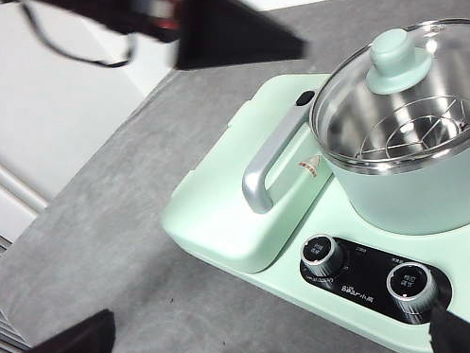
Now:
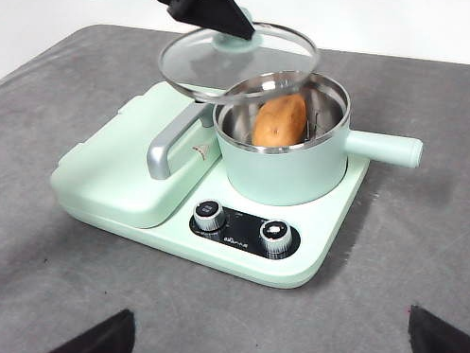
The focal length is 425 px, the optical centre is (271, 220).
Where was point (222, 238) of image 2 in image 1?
[340, 288]
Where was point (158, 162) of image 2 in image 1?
[254, 192]
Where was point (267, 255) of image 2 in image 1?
[401, 315]
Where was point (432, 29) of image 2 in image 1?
out of view
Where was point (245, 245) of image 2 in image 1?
[370, 299]
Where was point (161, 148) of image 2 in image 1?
[257, 173]
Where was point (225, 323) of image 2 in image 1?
out of view
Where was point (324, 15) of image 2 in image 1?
out of view
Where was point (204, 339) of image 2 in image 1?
out of view
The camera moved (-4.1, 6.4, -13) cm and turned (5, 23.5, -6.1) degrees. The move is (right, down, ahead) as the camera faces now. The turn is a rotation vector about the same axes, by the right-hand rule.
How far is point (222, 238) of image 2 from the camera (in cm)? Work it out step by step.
Match in image 1: (340, 288)
Lens distortion: small
Without the rotation = (340, 288) rotated by (-5, -23.5, 6.1) degrees = (153, 327)
Parallax in y = 327 - 238 = 89 px
Pixels from centre = 327 - 220 = 107 px
Depth = (focal length · move down - pixels from centre · move ahead) / parallax = (425 · 6.4 - 107 · (-13)) / 89 = (2720 - (-1391)) / 89 = 4111 / 89 = 46.2 cm
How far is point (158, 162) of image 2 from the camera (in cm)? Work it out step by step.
Match in image 1: (254, 192)
Lens distortion: small
Without the rotation = (254, 192) rotated by (-5, -23.5, 6.1) degrees = (68, 217)
Parallax in x = 68 - 158 = -90 px
Pixels from centre = 68 - 271 = -203 px
Depth = (focal length · move right - pixels from centre · move ahead) / parallax = (425 · (-4.1) - (-203) · (-13)) / (-90) = (-1742.5 - 2639) / (-90) = -4381.5 / (-90) = 48.7 cm
